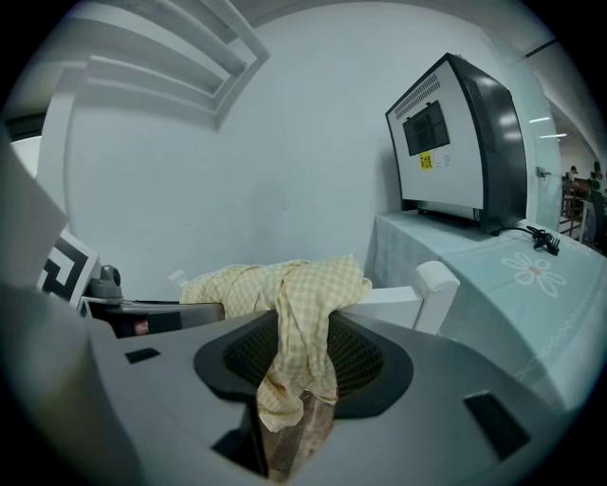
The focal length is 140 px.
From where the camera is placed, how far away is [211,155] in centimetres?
78.4

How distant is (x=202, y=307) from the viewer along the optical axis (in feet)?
0.377

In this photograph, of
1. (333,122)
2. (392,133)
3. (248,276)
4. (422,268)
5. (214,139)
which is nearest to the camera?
(422,268)

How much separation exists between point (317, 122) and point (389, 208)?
632mm

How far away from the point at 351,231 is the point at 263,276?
78.1 cm

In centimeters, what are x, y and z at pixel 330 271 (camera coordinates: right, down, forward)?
(2.2, 2.4, 11.4)

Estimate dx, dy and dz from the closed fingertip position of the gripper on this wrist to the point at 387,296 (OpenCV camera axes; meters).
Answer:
(0.079, -0.006, 0.002)

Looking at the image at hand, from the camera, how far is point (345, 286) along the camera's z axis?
0.355 ft

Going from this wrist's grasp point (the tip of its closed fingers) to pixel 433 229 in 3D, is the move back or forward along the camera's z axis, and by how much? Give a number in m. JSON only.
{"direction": "forward", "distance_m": 0.257}

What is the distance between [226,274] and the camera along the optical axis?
0.135 m

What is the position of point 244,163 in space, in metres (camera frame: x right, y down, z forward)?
(-0.400, -0.525, 0.851)

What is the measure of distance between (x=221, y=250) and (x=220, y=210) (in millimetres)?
264

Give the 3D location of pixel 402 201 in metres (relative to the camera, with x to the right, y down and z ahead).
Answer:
(0.457, -0.187, 0.574)

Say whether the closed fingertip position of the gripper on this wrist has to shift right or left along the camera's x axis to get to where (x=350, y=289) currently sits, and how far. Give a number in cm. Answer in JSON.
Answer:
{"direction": "right", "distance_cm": 4.4}

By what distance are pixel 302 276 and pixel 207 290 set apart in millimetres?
105

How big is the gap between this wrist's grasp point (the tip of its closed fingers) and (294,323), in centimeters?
1.1

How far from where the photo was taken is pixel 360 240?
831 mm

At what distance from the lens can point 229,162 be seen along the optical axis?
871 millimetres

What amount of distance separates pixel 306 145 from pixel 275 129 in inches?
9.12

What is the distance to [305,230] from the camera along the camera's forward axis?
0.899m

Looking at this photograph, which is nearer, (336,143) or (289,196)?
(336,143)

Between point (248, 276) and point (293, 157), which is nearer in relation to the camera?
point (248, 276)

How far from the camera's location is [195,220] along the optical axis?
0.686 metres

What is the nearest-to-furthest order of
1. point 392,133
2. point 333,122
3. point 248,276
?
point 248,276 < point 392,133 < point 333,122

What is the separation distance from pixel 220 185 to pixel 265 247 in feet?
1.761

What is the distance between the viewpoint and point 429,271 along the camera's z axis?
0.277 ft

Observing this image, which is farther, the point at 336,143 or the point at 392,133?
the point at 336,143
